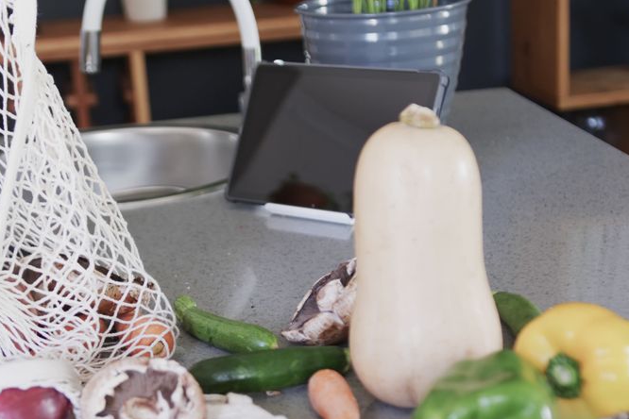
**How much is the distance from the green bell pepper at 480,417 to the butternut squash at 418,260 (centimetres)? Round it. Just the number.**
15

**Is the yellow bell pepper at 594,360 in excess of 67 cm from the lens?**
Yes.

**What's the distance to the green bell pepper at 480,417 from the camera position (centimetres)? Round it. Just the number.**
105

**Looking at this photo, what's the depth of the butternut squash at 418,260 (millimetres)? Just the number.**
1146

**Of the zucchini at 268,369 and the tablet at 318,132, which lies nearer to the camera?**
zucchini

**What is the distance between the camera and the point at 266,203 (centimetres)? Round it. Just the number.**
170

